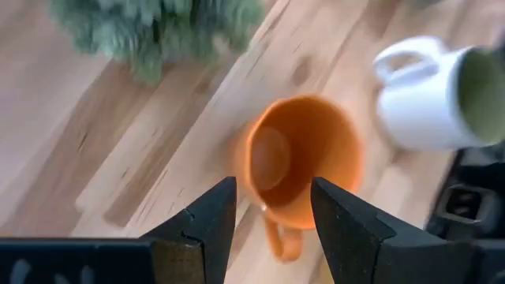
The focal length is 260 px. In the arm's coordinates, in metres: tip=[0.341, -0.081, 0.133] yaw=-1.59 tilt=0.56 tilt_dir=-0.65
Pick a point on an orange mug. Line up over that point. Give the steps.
Orange mug: pixel (298, 145)
Where the gripper would land: (213, 178)
Gap right in the picture: about 0.076 m
Gap up in the picture: about 0.030 m
Picture right, in the arm's axes = (cos(yaw), sin(yaw)) = (cos(-1.59), sin(-1.59)) = (-0.019, -1.000)
Picture up, in the arm's axes = (-sin(yaw), cos(yaw)) = (1.000, -0.019)
Move = gap right * picture right + gap up * picture up = 0.076 * (-0.019, -1.000) + 0.030 * (1.000, -0.019) = (0.029, -0.077) m
New position = tip + move = (0.341, -0.081) + (0.029, -0.077) = (0.370, -0.158) m
Length of the move = sqrt(0.029^2 + (-0.077)^2) = 0.082 m
Lined up before the move (within 0.02 m)? 0.082 >= 0.02, so no
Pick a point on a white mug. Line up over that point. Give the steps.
White mug: pixel (440, 105)
Where the gripper would land: (213, 178)
Gap right in the picture: about 0.196 m
Gap up in the picture: about 0.066 m
Picture right, in the arm's axes = (cos(yaw), sin(yaw)) = (cos(-1.59), sin(-1.59)) = (-0.019, -1.000)
Picture up, in the arm's axes = (-sin(yaw), cos(yaw)) = (1.000, -0.019)
Move = gap right * picture right + gap up * picture up = 0.196 * (-0.019, -1.000) + 0.066 * (1.000, -0.019) = (0.062, -0.197) m
New position = tip + move = (0.341, -0.081) + (0.062, -0.197) = (0.403, -0.278) m
Length of the move = sqrt(0.062^2 + (-0.197)^2) = 0.207 m
Lined up before the move (within 0.02 m)? 0.207 >= 0.02, so no
